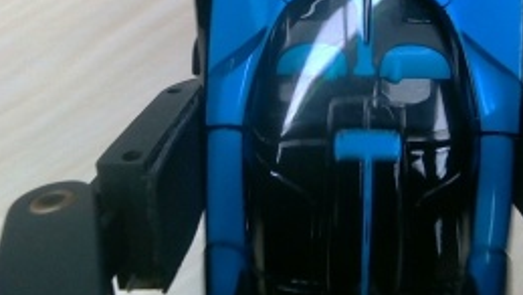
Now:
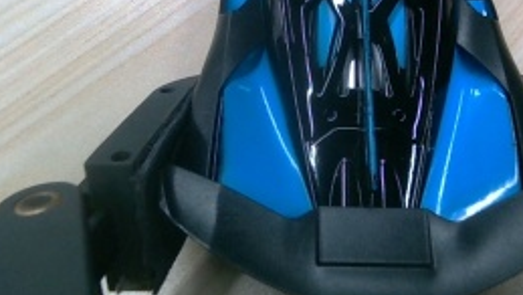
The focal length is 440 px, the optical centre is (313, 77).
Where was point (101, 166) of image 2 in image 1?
on the gripper
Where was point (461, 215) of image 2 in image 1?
out of view
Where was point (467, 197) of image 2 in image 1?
out of view
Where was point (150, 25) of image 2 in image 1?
hidden
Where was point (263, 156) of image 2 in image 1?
out of view
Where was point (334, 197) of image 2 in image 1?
out of view
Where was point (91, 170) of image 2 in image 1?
on the gripper
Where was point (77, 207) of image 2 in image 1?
on the gripper
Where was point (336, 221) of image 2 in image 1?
out of view
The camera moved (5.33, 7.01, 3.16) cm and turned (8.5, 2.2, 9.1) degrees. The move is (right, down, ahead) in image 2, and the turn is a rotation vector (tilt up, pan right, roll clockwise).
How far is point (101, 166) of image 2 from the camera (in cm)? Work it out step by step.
Same point in image 1: it moves with the camera, so can't triangulate
Depth: about 6.2 cm
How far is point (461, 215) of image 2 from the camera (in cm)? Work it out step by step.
Same point in image 1: out of view, so can't triangulate
Depth: about 6.6 cm
